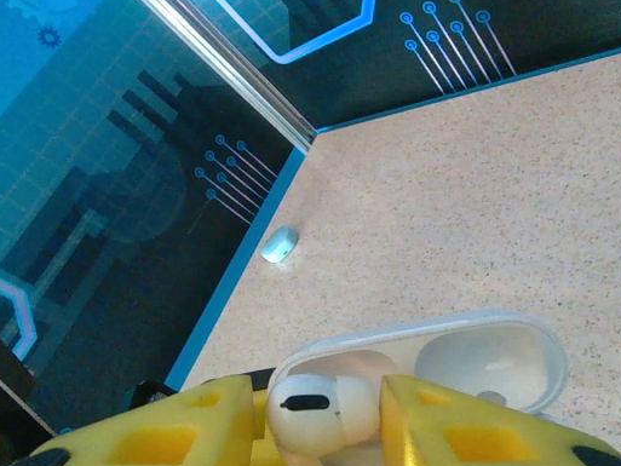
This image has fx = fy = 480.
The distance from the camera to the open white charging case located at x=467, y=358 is 4.1 inches.
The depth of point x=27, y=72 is 26.0 inches.
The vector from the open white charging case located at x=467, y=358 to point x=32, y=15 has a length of 30.9 inches.
